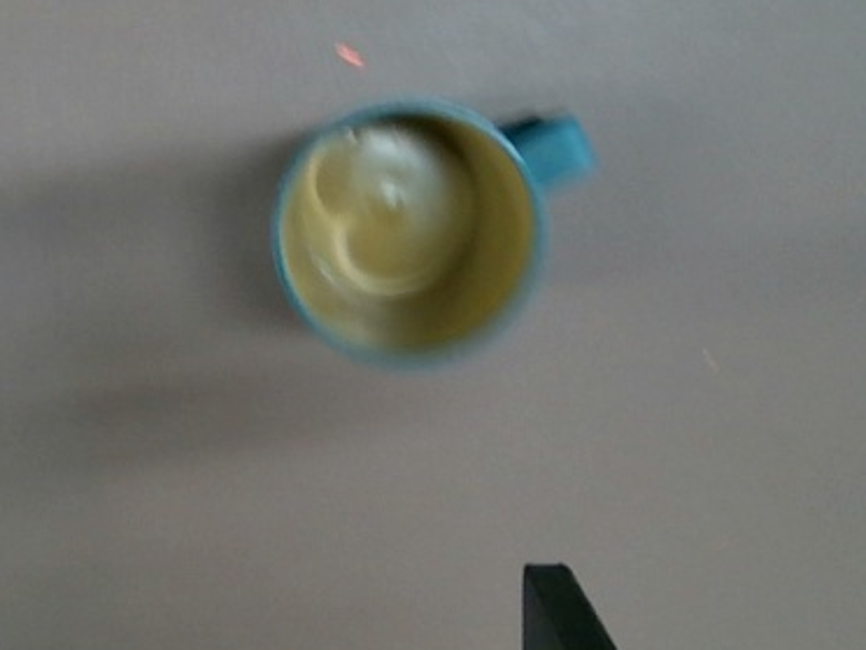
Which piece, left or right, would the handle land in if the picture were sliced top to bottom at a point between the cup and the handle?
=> Right
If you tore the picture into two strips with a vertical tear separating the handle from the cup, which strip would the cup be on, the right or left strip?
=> Left
